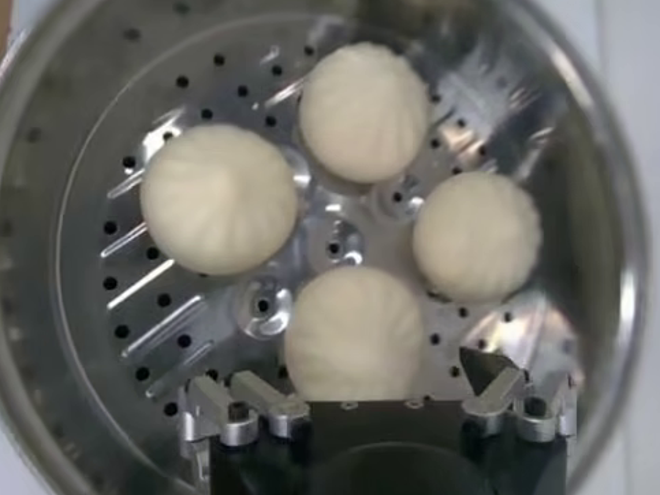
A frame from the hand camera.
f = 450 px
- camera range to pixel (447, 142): 0.27 metres
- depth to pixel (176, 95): 0.25 metres
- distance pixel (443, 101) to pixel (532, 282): 0.12 metres
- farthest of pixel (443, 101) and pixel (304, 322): Pixel (443, 101)
